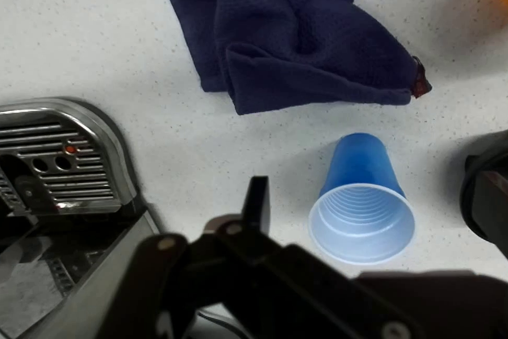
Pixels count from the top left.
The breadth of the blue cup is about 8.3cm.
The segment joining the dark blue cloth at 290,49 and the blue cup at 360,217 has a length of 16.7cm.
